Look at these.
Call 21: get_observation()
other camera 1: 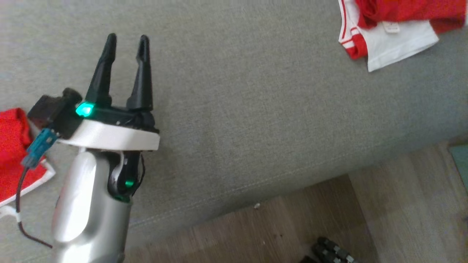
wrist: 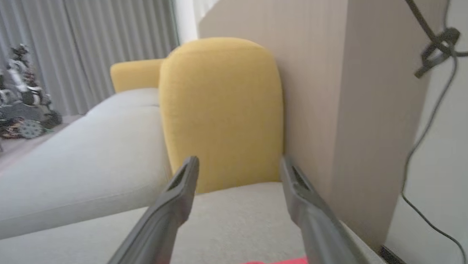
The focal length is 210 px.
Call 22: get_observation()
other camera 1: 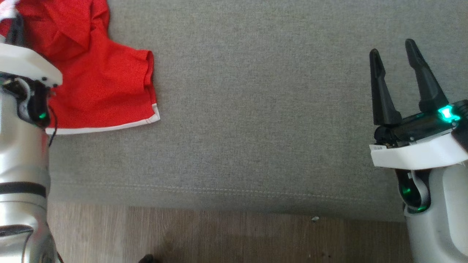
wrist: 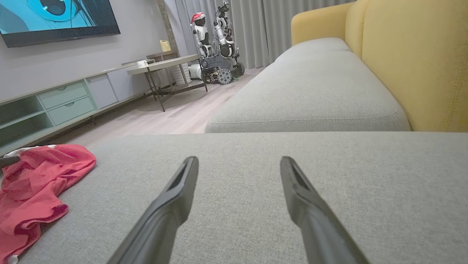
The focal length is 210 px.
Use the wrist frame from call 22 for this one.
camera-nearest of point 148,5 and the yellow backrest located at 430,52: the yellow backrest located at 430,52
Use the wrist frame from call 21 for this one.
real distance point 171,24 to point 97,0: 1.015 m
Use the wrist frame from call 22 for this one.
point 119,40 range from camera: 2.752 m
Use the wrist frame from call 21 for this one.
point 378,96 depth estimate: 0.412 m
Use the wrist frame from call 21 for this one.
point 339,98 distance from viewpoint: 0.386 m
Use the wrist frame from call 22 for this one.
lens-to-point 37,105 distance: 1.733 m
